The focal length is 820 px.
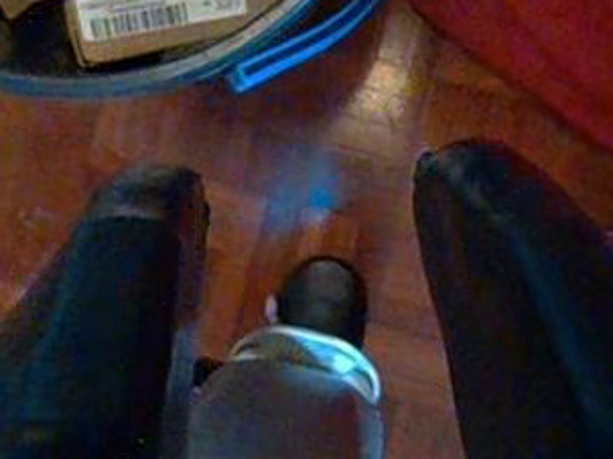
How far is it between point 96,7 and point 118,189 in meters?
0.407

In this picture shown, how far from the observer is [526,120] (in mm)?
599

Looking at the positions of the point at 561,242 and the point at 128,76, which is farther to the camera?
the point at 128,76

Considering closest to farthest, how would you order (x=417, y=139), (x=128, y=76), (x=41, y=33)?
(x=128, y=76) < (x=41, y=33) < (x=417, y=139)

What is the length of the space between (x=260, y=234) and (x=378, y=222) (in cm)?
9.1

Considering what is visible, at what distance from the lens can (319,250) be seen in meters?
0.631

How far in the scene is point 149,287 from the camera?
2.70 inches

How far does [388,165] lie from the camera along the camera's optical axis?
24.33 inches

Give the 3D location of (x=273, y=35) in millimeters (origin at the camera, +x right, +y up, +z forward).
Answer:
(-15, 83, 345)

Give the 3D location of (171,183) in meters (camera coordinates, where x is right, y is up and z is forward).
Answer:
(-0.015, 0.005, 0.087)

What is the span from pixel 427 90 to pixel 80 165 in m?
0.277

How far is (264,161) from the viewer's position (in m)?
0.628

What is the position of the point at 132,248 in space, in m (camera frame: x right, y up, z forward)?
(-0.015, -0.002, 0.072)

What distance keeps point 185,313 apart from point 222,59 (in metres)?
0.291

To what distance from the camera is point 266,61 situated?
0.364 meters

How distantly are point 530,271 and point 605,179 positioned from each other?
0.565 metres

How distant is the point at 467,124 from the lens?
0.605 metres

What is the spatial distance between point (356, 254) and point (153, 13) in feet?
0.825

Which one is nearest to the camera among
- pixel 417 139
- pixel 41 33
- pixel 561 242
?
pixel 561 242

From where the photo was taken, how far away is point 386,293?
0.629 m

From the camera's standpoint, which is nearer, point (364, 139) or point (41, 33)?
point (41, 33)

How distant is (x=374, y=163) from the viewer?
0.619 metres
